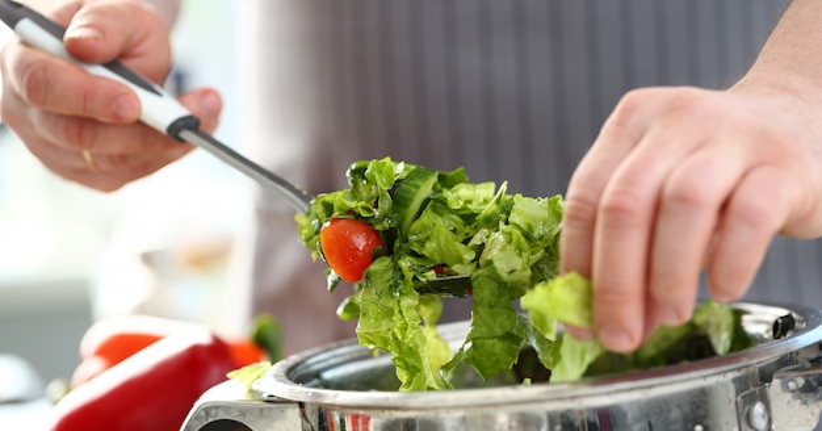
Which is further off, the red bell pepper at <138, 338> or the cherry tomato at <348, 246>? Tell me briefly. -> Farther: the red bell pepper
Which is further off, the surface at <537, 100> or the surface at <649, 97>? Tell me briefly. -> Farther: the surface at <537, 100>
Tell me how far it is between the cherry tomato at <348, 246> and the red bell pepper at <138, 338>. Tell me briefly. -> 16.3 inches
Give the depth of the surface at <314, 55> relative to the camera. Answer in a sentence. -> The depth is 42.9 inches.
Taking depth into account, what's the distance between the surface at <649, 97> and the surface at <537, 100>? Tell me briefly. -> roughly 17.4 inches
